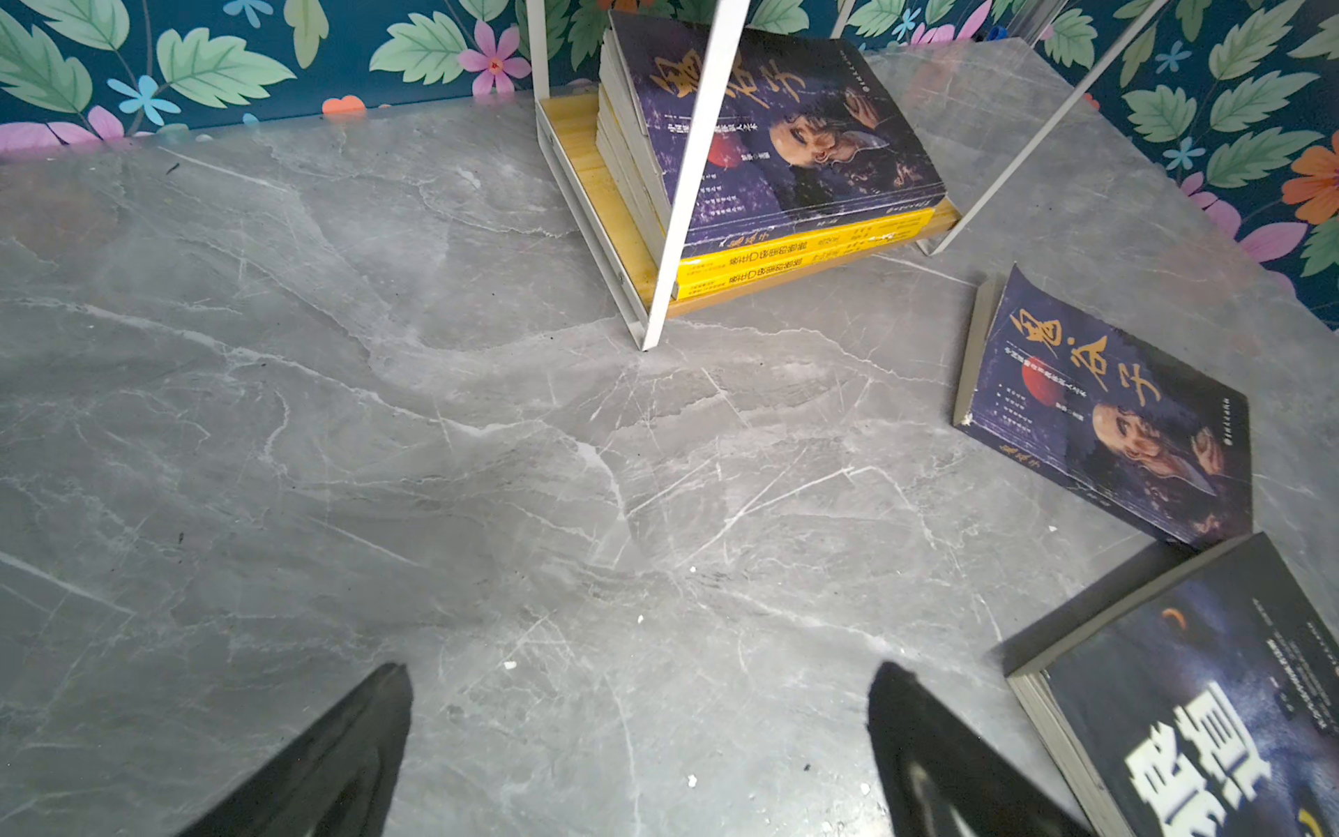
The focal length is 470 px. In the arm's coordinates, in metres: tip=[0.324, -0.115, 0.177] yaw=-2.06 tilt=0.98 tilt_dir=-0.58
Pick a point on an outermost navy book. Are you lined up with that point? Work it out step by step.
Outermost navy book: pixel (816, 161)
Spot straight below the gripper: (593, 700)
Gap right in the image: about 0.130 m
Gap up in the image: about 0.292 m
Image right, in the arm's axes = (cos(yaw), sin(yaw)) = (cos(-2.06), sin(-2.06)) = (-0.470, -0.883)
Image up, in the arm's axes = (-sin(yaw), cos(yaw)) = (0.883, -0.470)
Move = gap right * image right + gap up * image up = 0.130 * (-0.470, -0.883) + 0.292 * (0.883, -0.470) = (0.197, -0.252) m
New position = tip + move = (0.324, -0.115) + (0.197, -0.252) = (0.521, -0.367) m
Distance to move = sqrt(0.197^2 + (-0.252)^2) = 0.320 m
Lined up (within 0.02 m)? 0.320 >= 0.02, so no
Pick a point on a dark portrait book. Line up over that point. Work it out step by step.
Dark portrait book: pixel (1076, 399)
Spot straight below the gripper: (593, 700)
Gap right in the image: about 0.357 m
Gap up in the image: about 0.184 m
Image right, in the arm's axes = (cos(yaw), sin(yaw)) = (cos(-2.06), sin(-2.06)) = (-0.470, -0.883)
Image up, in the arm's axes = (-sin(yaw), cos(yaw)) = (0.883, -0.470)
Move = gap right * image right + gap up * image up = 0.357 * (-0.470, -0.883) + 0.184 * (0.883, -0.470) = (-0.005, -0.402) m
New position = tip + move = (0.324, -0.115) + (-0.005, -0.402) = (0.319, -0.517) m
Distance to move = sqrt((-0.005)^2 + (-0.402)^2) = 0.402 m
Lined up before moving (within 0.02 m)? 0.402 >= 0.02, so no
